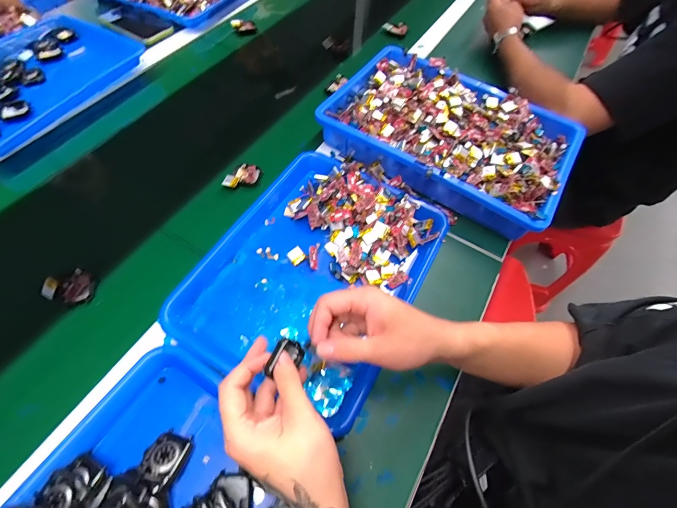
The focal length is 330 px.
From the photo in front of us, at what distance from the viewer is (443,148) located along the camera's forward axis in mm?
504

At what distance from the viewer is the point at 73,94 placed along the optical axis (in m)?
0.563

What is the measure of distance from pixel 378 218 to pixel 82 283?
38.4 centimetres

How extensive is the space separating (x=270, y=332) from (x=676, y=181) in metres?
0.885

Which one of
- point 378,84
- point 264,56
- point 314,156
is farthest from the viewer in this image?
point 264,56

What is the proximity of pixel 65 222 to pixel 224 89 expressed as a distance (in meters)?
0.758

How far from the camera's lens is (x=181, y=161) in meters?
1.423

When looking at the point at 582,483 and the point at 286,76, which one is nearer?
the point at 582,483

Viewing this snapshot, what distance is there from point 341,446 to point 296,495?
113mm

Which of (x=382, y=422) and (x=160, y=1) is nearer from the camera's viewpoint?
(x=382, y=422)

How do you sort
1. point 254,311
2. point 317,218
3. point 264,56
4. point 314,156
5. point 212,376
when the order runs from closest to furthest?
point 212,376, point 254,311, point 317,218, point 314,156, point 264,56

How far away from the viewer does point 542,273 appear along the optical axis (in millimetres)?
1259

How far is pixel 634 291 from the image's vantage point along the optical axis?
64.96 inches

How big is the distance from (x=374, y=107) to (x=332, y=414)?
18.07 inches

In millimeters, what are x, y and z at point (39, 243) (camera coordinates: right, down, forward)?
(-906, -31, 1000)

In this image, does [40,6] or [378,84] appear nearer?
[378,84]

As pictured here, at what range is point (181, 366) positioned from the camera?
1.175 feet

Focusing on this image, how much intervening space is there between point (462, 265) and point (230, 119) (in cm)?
128.3

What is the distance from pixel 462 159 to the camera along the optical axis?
50.7 centimetres

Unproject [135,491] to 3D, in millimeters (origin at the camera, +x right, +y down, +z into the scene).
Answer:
(-179, 209, 292)

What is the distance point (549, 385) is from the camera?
1.017 feet

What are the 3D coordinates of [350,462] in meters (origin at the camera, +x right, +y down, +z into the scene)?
(0.012, 0.212, 0.336)

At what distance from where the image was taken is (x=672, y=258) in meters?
1.495
